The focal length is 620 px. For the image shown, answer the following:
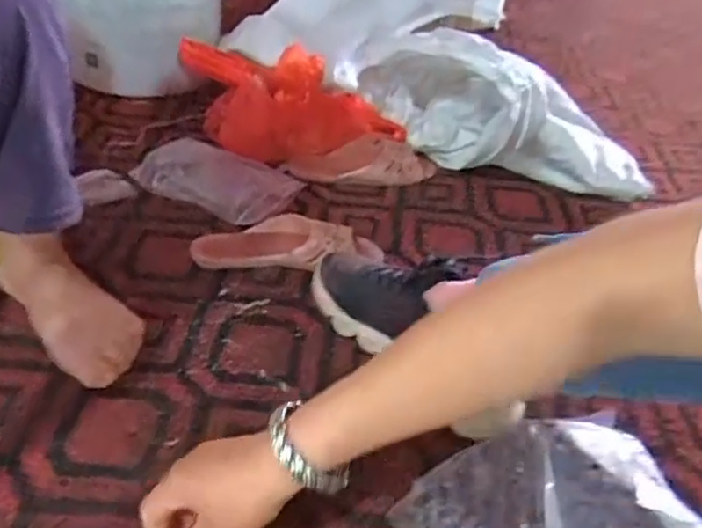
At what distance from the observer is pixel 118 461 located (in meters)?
0.526

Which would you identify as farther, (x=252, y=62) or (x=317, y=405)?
(x=252, y=62)

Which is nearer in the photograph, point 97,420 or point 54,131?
point 54,131

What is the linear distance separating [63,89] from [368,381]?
1.055ft

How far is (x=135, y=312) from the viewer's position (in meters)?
0.639

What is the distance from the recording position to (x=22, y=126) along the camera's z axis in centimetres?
46.7

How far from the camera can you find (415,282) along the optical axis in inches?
22.85

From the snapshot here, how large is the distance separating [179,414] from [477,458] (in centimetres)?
26.3

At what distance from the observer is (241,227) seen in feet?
2.492

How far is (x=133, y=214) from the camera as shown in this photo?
760mm

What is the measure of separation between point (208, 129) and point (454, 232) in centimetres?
38.8

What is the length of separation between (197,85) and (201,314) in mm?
535

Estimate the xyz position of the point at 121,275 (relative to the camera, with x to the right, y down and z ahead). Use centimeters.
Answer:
(-24.5, 1.2, 67.6)

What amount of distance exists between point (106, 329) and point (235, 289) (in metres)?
0.144

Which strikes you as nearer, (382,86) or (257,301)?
(257,301)

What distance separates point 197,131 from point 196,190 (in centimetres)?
24.1

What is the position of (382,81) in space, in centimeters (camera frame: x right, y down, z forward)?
(5.2, -29.8, 99.7)

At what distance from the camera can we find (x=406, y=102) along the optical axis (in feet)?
3.176

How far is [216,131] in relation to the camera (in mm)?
905

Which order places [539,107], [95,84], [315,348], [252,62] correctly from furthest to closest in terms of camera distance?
[95,84] → [252,62] → [539,107] → [315,348]

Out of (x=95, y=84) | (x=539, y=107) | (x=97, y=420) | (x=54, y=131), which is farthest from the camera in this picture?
(x=95, y=84)

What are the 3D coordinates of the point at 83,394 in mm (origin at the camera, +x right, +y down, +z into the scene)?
(-237, 115, 564)

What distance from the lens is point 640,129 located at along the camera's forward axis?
104.2cm
